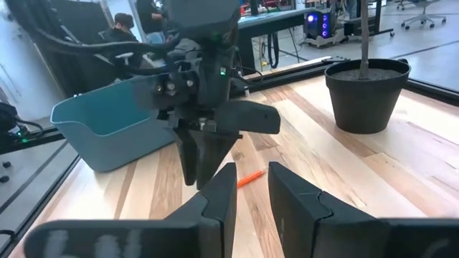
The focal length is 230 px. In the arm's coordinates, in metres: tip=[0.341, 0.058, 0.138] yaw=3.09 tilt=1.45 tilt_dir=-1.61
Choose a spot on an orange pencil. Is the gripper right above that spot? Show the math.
Orange pencil: pixel (247, 179)
Going straight down, the gripper lands: below the picture
Gap right in the picture ≈ -0.009 m
Gap up in the picture ≈ 0.184 m
Picture right, in the arm's axes = (cos(yaw), sin(yaw)) = (cos(3.09), sin(3.09)) = (-0.999, 0.052)
Picture up, in the arm's axes = (-sin(yaw), cos(yaw)) = (-0.052, -0.999)
Move = gap right × picture right + gap up × picture up = -0.009 × (-0.999, 0.052) + 0.184 × (-0.052, -0.999) = (-0.001, -0.184) m
Goal = tip + move = (0.341, 0.058) + (-0.001, -0.184) = (0.340, -0.126) m
Length of the move = √((-0.001)² + (-0.184)²) = 0.184 m
Lined up (within 0.02 m)? 0.184 ≥ 0.02, so no
